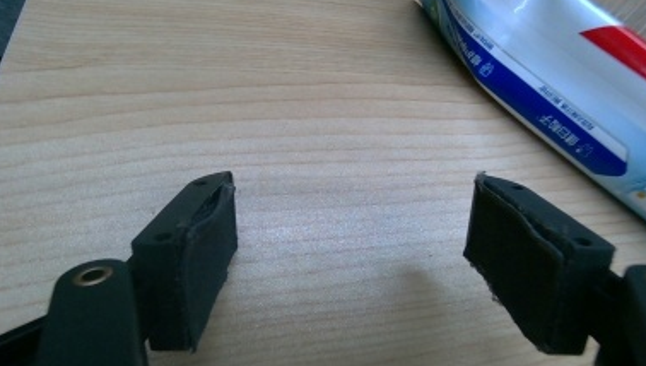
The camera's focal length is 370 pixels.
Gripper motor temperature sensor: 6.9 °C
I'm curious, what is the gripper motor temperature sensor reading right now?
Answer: The gripper motor temperature sensor reads 6.9 °C.
Which of the two, the surface at 62,134 or the surface at 448,65, is further from the camera? Format: JSON
Answer: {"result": "surface at 448,65"}
Which sits further from the lens, the tube near 554,76 or the surface at 5,238? Format: JSON
Answer: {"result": "tube near 554,76"}
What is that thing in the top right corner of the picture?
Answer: A shiny printed package
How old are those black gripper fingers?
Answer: I can't tell the age of the gripper fingers from a photo.
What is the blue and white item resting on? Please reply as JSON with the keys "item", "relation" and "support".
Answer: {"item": "blue and white item", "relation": "on", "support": "light wood-grain surface"}
